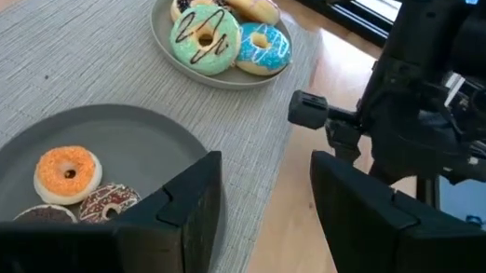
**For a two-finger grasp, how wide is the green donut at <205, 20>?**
8.3 cm

